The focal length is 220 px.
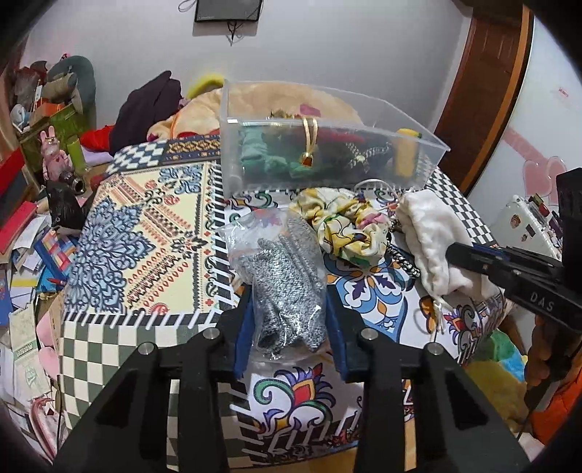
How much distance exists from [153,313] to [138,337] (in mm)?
20

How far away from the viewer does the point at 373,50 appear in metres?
1.210

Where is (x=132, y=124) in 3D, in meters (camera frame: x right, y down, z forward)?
(-0.549, -0.381, 0.554)

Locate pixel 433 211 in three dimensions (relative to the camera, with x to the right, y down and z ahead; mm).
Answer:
(120, -20, 160)

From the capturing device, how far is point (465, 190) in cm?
110.9

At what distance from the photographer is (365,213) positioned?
0.603ft

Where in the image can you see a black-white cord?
(404, 260)

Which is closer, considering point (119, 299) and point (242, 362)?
point (242, 362)

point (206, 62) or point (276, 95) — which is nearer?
point (276, 95)

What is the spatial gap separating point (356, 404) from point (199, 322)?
0.109m

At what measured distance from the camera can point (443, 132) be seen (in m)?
1.737

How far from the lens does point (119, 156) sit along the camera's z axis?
22.8 cm

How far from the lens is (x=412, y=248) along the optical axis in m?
0.173

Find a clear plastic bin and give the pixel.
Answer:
(327,145)

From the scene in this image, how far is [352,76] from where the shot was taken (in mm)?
1377

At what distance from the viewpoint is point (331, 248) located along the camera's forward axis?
14.7 centimetres

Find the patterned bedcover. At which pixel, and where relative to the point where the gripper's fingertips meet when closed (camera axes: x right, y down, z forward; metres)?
(145, 226), offset (-0.126, -0.043, 0.033)

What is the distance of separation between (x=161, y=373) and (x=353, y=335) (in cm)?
7.5

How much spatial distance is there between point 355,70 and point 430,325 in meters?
1.849

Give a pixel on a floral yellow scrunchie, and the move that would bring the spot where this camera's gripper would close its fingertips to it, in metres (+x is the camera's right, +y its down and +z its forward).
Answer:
(342, 222), offset (0.037, -0.044, 0.028)
